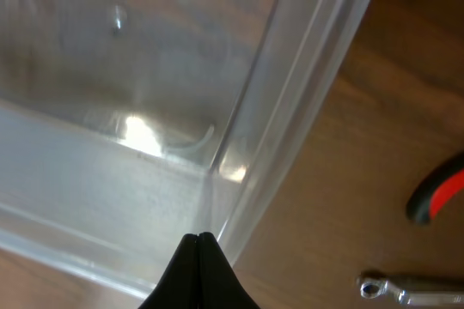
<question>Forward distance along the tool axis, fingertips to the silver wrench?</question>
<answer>7.2 centimeters</answer>
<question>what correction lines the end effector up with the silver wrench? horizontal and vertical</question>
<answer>16.2 centimeters to the right, 10.5 centimeters down</answer>
